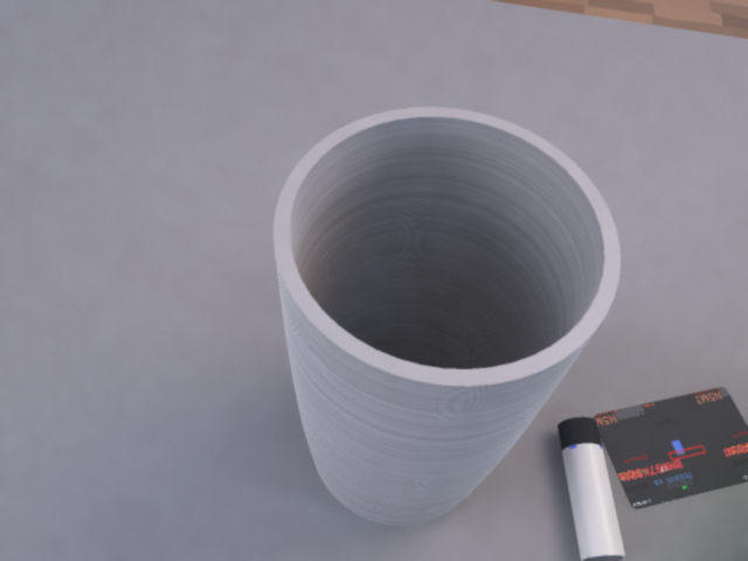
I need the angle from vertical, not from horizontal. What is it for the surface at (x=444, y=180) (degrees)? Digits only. 0
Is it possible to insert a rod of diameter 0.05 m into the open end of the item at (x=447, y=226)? Yes
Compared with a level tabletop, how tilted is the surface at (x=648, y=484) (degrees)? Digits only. 0
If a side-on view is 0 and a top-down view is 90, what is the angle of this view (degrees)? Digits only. 57
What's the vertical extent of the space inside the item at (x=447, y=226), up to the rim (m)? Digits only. 0.18
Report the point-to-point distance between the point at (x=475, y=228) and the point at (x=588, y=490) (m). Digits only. 0.15
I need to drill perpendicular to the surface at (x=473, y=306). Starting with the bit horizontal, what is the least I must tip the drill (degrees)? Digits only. 3
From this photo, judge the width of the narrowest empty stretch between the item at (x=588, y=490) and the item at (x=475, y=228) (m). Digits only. 0.04
